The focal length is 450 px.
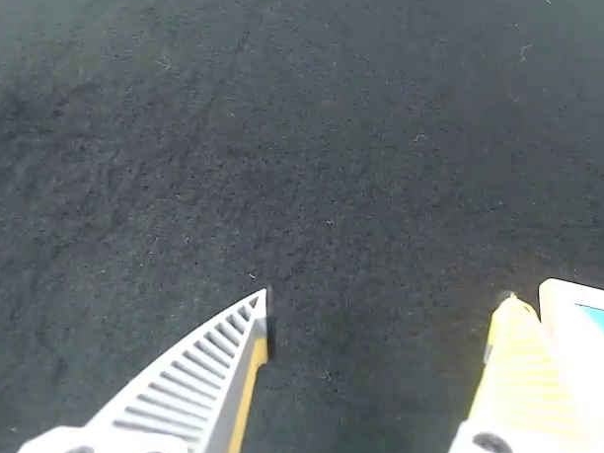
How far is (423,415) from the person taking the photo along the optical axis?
0.17 meters

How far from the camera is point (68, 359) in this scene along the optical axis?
167 mm

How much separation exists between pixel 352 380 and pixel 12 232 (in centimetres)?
15.4

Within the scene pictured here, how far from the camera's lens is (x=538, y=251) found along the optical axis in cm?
21.1

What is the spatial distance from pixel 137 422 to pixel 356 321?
0.12 metres

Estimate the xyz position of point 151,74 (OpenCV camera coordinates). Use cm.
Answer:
(-8.1, -8.2, 24.2)

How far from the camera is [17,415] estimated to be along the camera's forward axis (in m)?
0.16

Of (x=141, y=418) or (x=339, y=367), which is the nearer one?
(x=141, y=418)

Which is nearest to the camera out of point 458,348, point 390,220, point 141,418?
point 141,418

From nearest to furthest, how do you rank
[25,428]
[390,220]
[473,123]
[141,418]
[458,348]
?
[141,418] → [25,428] → [458,348] → [390,220] → [473,123]

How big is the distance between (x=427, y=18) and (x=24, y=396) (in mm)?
292

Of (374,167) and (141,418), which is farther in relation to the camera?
(374,167)

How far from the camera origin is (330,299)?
189mm

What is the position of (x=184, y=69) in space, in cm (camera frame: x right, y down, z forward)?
(-6.5, -8.6, 24.6)

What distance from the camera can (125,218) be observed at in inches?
7.78

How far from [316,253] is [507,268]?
0.09 metres

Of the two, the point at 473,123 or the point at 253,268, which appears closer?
the point at 253,268

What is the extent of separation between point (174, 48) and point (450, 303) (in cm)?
20.0

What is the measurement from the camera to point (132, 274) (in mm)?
185

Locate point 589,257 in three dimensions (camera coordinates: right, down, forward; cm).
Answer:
(13.4, 1.4, 21.3)

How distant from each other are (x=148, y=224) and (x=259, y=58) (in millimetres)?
119

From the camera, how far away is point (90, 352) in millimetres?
169

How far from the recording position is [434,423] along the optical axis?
170mm
